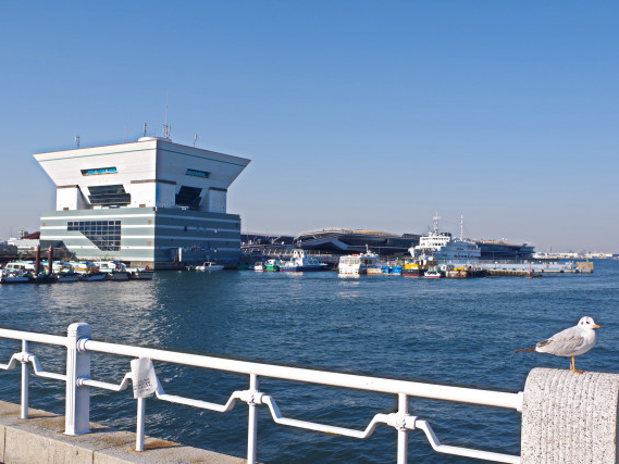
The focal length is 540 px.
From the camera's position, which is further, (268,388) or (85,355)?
(268,388)

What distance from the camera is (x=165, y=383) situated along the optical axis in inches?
731

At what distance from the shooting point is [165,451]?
4967 millimetres

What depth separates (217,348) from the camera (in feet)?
86.4

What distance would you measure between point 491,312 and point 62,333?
31773 millimetres

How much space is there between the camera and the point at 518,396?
3357 mm

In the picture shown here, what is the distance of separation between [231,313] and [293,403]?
82.4 ft

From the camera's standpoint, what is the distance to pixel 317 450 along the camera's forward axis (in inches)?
508

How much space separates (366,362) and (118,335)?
14.6 m

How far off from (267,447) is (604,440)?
11035 millimetres

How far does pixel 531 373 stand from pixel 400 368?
1916 centimetres

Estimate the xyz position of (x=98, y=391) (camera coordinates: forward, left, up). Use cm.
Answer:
(1783, 688, -522)

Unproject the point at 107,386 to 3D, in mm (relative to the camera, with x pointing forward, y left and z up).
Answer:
(4918, 1819, -1391)

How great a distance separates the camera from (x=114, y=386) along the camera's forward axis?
5094mm

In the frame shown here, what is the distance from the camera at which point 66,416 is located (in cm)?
535

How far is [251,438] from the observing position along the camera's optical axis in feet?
14.7

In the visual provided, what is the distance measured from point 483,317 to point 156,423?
30.8 metres

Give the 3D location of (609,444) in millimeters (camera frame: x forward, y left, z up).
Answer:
(3034, -1683, -1196)

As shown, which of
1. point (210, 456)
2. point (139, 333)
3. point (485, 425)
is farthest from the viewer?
point (139, 333)

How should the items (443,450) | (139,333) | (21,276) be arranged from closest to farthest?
(443,450) → (139,333) → (21,276)

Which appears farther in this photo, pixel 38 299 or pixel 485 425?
pixel 38 299

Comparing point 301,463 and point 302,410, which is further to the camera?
point 302,410

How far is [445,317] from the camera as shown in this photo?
39953mm
